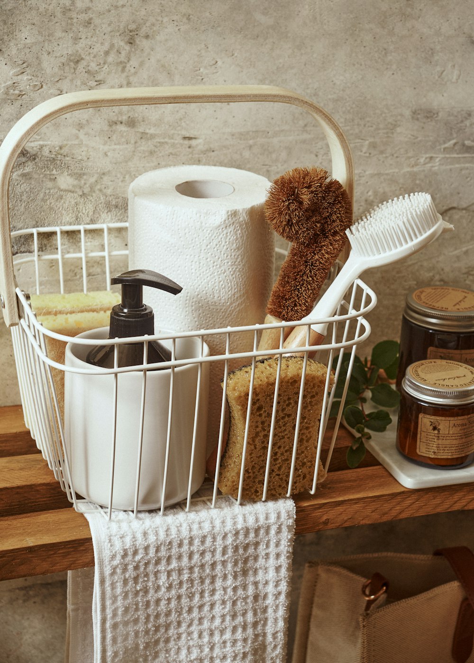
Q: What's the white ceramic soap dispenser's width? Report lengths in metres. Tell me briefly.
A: 0.101 metres wide.
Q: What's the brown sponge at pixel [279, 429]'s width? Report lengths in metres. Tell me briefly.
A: 0.066 metres wide.
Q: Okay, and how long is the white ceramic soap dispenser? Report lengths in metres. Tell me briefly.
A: 0.171 metres.
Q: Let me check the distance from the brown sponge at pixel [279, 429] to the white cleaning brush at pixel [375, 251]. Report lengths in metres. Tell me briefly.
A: Just about 0.150 metres.
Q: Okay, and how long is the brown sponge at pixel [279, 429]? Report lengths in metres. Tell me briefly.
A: 0.108 metres, roughly.
